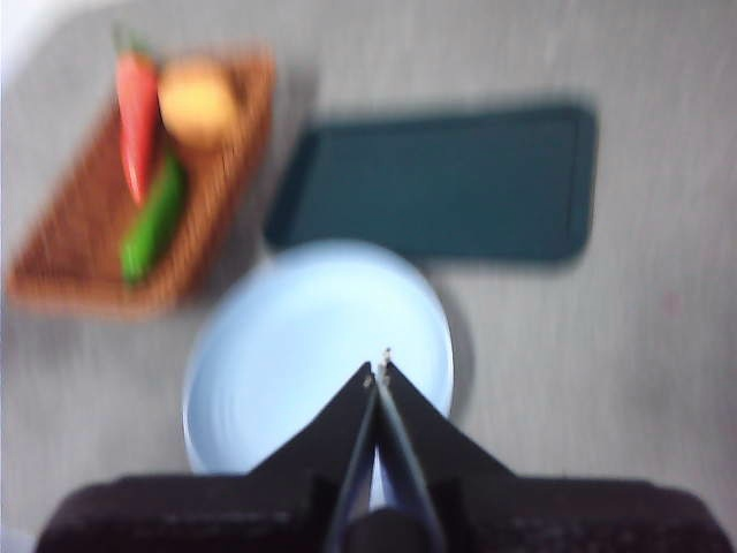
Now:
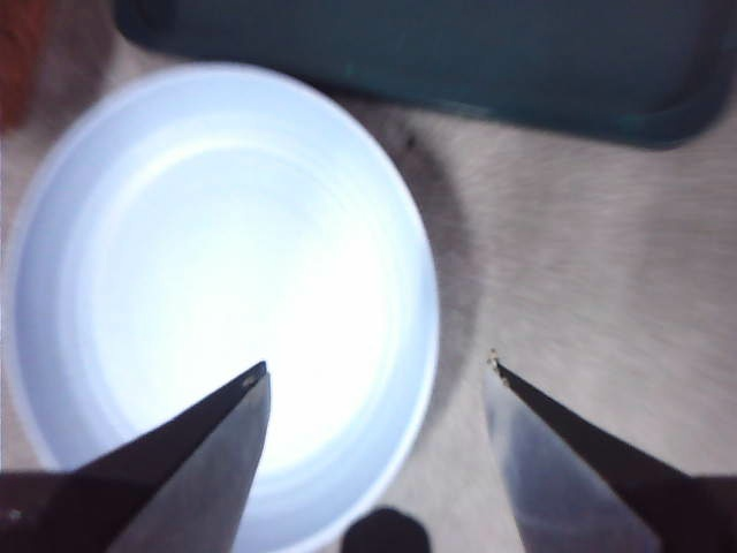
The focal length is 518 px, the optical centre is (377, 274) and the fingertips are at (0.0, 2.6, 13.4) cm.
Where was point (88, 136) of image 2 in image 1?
[249, 296]
